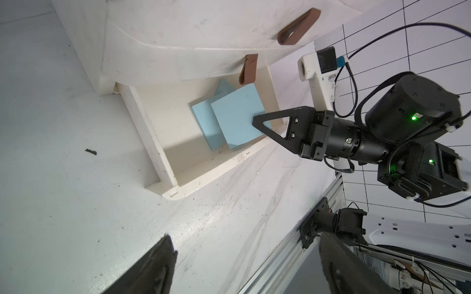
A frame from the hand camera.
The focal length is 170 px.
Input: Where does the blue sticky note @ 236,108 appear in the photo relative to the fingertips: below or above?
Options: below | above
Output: above
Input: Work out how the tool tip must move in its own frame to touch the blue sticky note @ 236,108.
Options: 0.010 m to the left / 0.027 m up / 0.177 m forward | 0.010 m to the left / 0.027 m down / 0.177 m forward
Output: 0.010 m to the left / 0.027 m up / 0.177 m forward
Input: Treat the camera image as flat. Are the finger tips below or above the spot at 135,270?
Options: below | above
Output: above
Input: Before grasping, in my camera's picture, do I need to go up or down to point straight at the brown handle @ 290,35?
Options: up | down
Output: up
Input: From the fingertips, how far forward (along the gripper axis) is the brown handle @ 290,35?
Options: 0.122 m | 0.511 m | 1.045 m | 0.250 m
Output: 0.122 m
